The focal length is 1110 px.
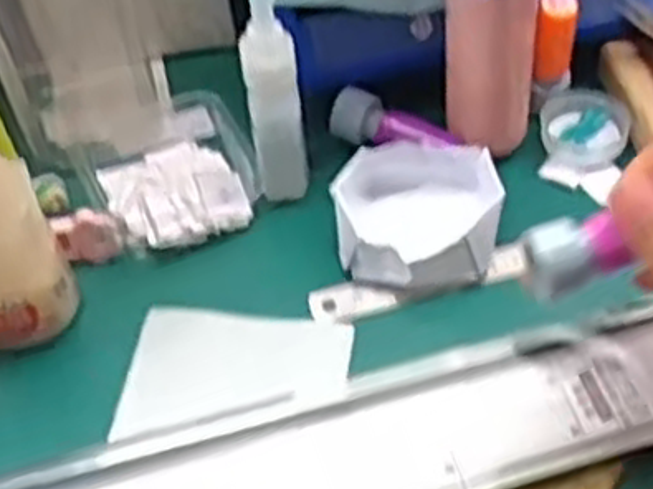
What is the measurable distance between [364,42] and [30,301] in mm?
182

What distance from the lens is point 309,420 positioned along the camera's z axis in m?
0.424

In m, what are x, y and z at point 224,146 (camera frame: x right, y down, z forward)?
(-0.045, -0.044, 0.518)

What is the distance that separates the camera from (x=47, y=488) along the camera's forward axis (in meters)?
0.413

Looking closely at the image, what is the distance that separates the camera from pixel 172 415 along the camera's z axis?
433 millimetres

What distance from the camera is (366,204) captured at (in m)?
0.495

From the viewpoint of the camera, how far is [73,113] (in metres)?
0.549

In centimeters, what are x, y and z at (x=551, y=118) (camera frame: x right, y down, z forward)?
(10.4, -5.9, 51.4)

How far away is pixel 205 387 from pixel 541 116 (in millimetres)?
200

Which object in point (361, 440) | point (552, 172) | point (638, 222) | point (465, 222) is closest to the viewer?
point (638, 222)

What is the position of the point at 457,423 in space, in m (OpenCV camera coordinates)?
(0.049, 0.068, 0.414)

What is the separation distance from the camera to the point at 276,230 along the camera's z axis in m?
0.494

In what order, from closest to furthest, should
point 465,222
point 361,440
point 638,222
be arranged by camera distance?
point 638,222 → point 361,440 → point 465,222

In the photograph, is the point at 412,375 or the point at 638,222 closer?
the point at 638,222

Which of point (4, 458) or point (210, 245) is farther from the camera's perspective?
point (210, 245)

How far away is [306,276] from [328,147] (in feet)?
0.239

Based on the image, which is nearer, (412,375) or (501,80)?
(412,375)

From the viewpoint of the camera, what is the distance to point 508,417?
0.414 m

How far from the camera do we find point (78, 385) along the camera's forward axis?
46.2cm

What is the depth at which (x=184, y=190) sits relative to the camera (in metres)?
0.491

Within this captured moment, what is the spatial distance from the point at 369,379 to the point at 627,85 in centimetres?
19.3

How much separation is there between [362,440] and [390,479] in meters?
0.021

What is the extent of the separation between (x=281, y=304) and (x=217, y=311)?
0.027 metres
